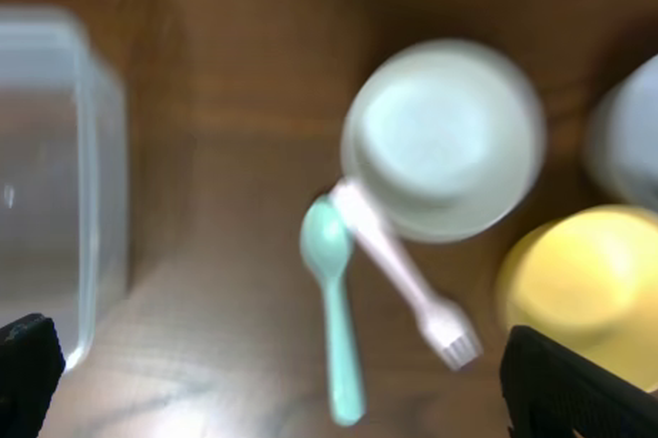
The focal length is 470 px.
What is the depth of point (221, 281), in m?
0.335
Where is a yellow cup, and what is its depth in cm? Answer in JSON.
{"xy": [607, 277], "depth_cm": 32.8}
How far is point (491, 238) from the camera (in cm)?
33.3
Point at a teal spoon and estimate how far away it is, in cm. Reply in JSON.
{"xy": [327, 243], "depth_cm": 32.9}
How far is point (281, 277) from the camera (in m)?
0.334
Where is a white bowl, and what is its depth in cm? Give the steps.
Location: (444, 126)
Endpoints: (381, 65), (511, 208)
Apparent size = sqrt((511 - 381)**2 + (208 - 65)**2) = 193 px
True size ~ 12.6 cm
Distance = focal length * true size / apparent size = 470 * 12.6 / 193 = 30.7 cm
